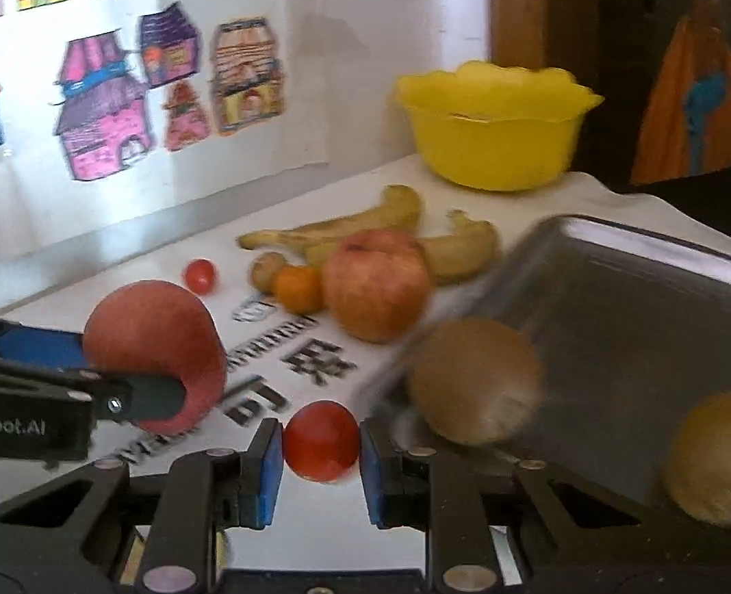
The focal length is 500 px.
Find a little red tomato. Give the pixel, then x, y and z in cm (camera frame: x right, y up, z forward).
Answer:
(321, 440), at (-1.2, -3.9, 13.4)

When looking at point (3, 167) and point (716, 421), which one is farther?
point (3, 167)

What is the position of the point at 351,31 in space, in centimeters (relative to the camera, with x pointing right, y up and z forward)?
(-1.0, 28.4, 49.6)

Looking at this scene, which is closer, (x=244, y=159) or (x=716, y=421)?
(x=716, y=421)

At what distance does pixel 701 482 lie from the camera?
157 mm

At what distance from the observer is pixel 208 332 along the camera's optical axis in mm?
208

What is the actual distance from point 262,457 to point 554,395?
192mm

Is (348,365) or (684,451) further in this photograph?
(348,365)

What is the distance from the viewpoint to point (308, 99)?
1.584 ft

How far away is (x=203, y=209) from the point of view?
0.434 m

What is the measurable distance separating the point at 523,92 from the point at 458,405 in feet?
1.577

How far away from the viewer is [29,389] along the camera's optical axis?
0.377ft

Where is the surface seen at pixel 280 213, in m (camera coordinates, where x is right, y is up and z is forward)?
(-0.077, 0.078, 0.467)

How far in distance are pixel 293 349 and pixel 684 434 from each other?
20.9 cm

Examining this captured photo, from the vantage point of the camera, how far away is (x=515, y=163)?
470 mm

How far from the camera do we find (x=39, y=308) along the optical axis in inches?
12.77

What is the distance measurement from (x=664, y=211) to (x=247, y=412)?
47.4 centimetres

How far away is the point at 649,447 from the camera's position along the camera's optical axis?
0.703 feet
